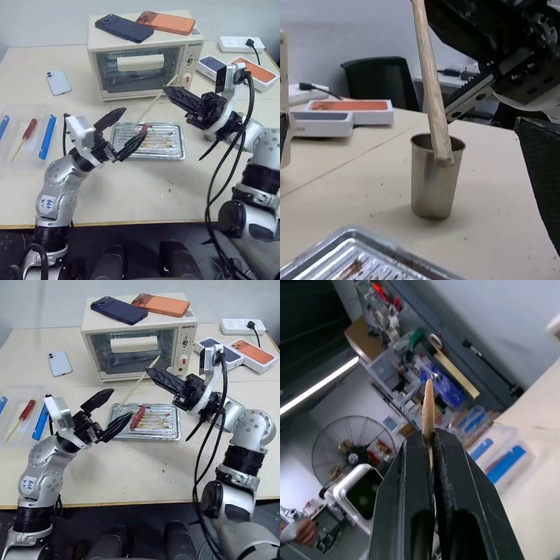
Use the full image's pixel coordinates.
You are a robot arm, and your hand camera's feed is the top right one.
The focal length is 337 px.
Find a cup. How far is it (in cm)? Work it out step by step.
Position in the image: (437, 176)
Endpoints: (411, 176), (457, 176)
Apparent size = 457 - 411 = 46 px
Real size ≈ 5.1 cm
Distance from the camera = focal length * real size / apparent size = 337 * 5.1 / 46 = 37.4 cm
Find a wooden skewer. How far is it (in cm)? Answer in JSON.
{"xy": [430, 62], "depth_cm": 14.3}
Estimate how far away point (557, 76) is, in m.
0.20
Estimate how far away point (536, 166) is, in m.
0.09
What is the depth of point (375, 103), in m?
0.76
